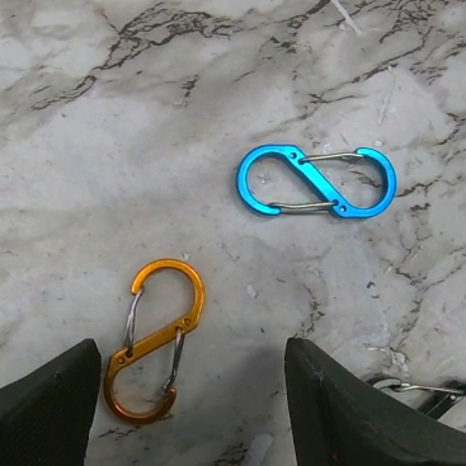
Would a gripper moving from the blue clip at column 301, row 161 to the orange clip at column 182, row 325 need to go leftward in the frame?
Yes
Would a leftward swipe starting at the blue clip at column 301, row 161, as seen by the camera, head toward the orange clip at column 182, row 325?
Yes
